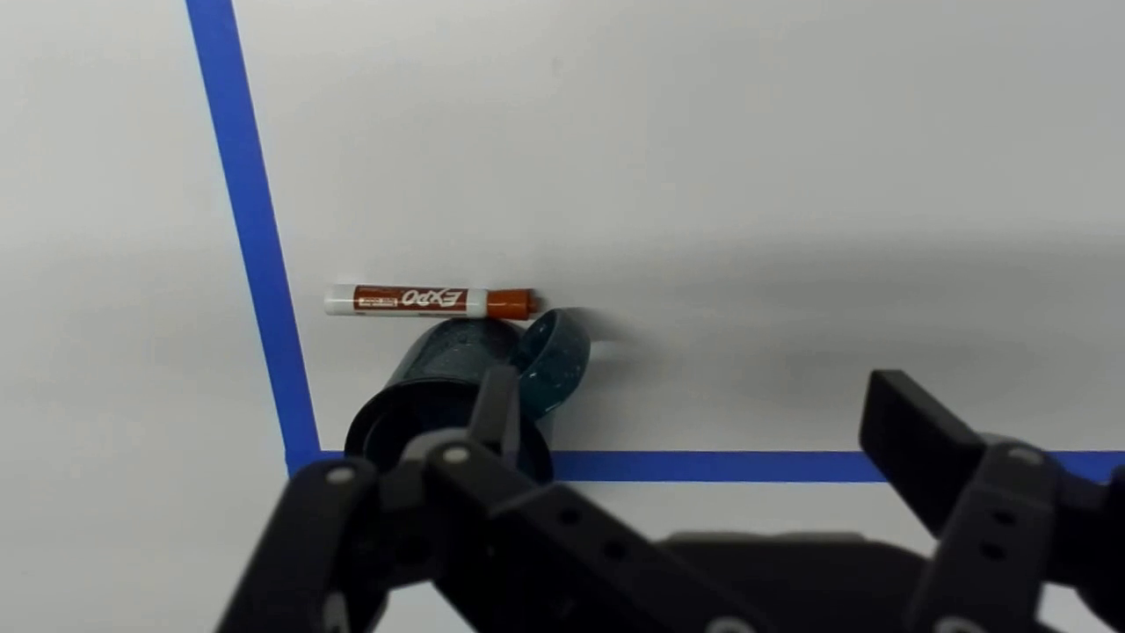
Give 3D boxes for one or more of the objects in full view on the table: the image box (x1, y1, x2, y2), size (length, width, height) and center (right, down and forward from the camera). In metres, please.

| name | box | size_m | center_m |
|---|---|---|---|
| orange Expo marker | [324, 285, 539, 320] | [0.123, 0.017, 0.017] | [-0.077, -0.009, 0.373] |

